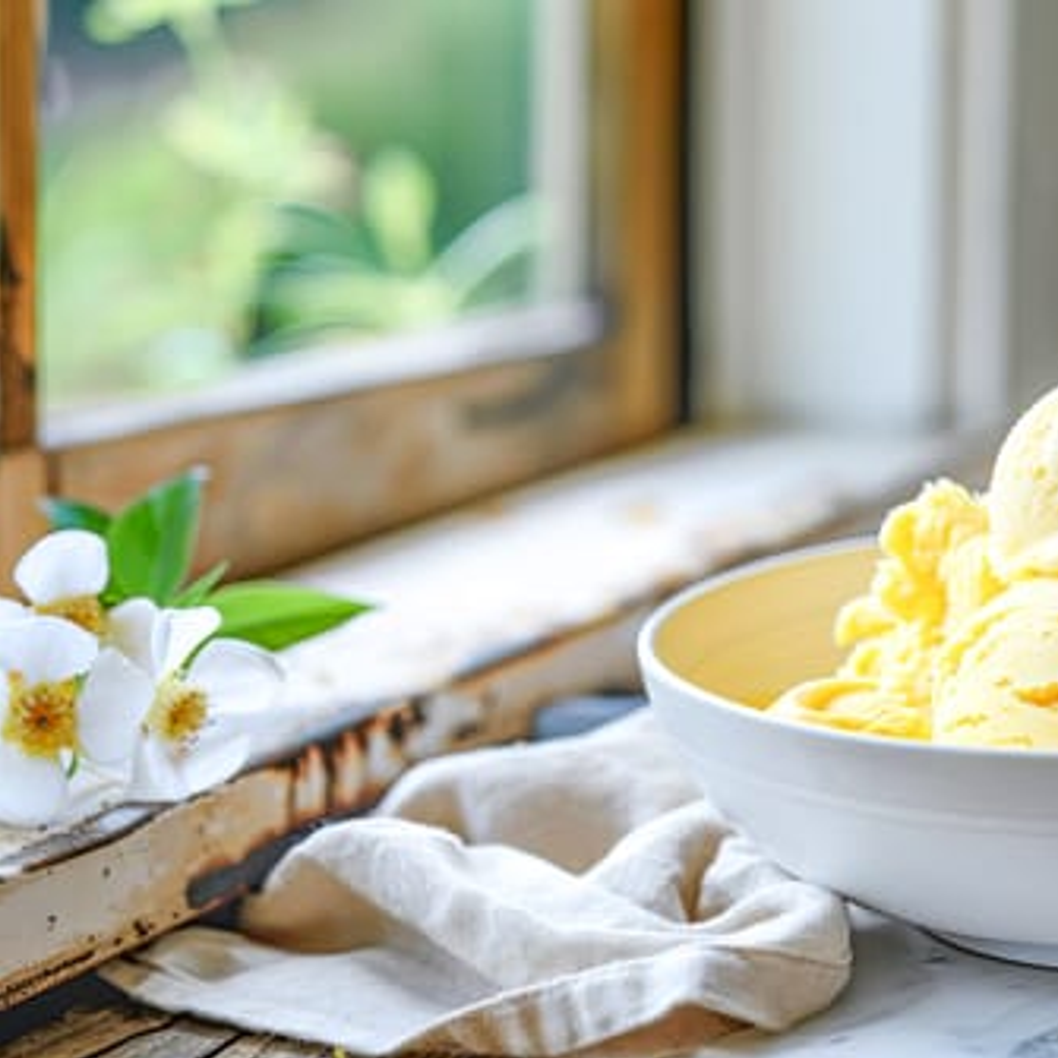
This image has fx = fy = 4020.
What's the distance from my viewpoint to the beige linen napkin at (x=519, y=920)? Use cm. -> It's roughly 75.2 cm from the lens.
